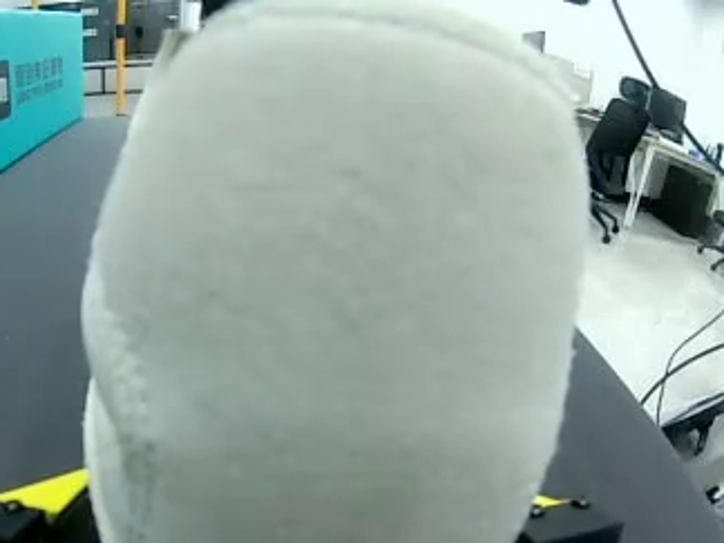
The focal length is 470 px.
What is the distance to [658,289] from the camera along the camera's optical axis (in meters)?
2.40

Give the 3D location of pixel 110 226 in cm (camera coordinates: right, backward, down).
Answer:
(-2.7, -4.5, -0.5)

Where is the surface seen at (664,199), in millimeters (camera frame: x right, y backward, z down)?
(2705, -3499, -669)

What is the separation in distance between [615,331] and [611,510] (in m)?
2.00

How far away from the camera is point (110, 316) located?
0.04 metres

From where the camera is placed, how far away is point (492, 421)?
4.8 centimetres

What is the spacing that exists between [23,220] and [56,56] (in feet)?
1.05

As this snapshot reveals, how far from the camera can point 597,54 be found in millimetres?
3135

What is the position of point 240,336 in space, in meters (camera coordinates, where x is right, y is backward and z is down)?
(-0.011, -0.043, 0.006)

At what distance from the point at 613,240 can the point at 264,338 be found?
3.46 m

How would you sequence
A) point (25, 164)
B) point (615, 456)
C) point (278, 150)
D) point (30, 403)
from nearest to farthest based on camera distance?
1. point (278, 150)
2. point (30, 403)
3. point (615, 456)
4. point (25, 164)

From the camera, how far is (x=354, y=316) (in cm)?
4.4

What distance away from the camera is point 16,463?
10.6 cm

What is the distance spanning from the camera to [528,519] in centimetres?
7.1

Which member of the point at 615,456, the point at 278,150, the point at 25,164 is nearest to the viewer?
the point at 278,150

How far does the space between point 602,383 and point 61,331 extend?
248 mm

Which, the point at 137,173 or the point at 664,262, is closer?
the point at 137,173

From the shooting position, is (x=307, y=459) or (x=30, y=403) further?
(x=30, y=403)

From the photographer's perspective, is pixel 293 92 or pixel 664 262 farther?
pixel 664 262

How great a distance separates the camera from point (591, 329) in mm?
1808

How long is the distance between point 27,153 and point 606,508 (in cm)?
54.8

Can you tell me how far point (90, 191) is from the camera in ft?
1.01

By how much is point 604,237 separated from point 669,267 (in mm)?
590
